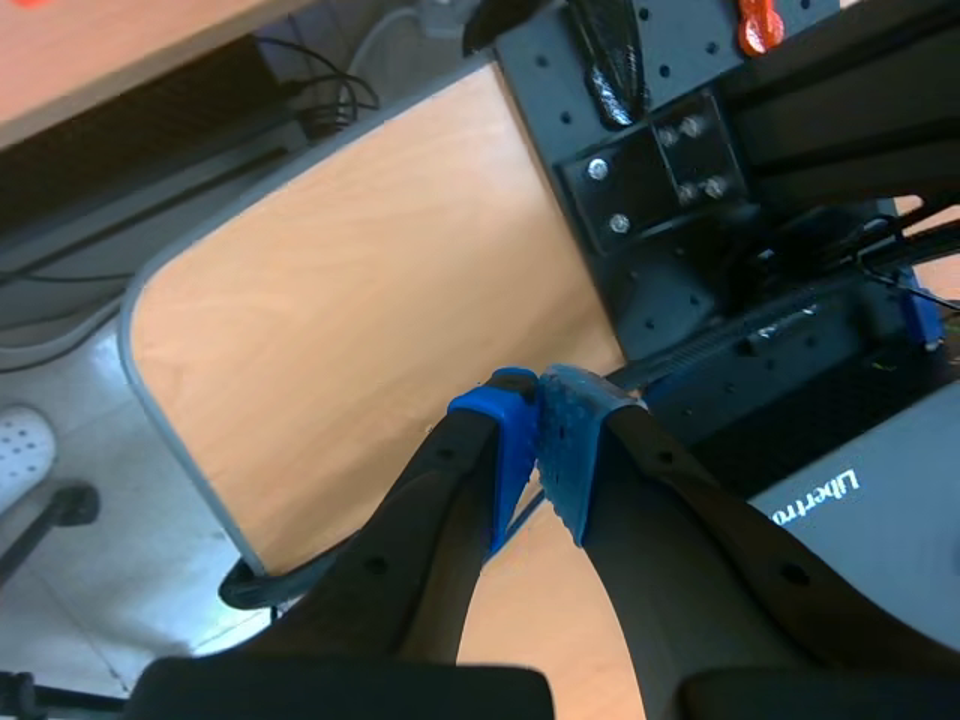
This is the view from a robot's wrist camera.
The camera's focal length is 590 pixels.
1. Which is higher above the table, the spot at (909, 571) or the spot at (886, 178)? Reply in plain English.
It's the spot at (886, 178).
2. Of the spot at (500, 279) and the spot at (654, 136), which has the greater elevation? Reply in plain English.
The spot at (654, 136) is higher.
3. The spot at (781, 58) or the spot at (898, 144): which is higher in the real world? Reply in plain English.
It's the spot at (898, 144).
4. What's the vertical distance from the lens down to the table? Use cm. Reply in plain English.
It's 32.0 centimetres up.
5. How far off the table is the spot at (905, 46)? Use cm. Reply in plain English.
Its height is 15.7 centimetres.
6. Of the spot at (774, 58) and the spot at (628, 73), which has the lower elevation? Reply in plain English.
It's the spot at (628, 73).
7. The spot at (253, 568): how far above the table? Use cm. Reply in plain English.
Its height is 0.0 centimetres.
